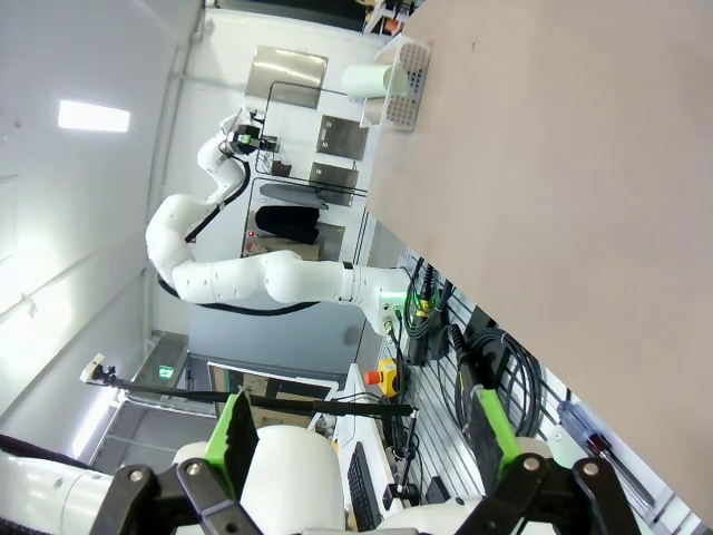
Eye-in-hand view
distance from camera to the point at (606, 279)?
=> 26.6 centimeters.
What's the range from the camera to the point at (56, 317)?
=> 219.3 centimeters.
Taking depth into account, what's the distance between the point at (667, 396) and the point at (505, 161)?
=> 32.2 centimeters.
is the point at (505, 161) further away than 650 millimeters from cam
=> Nope.
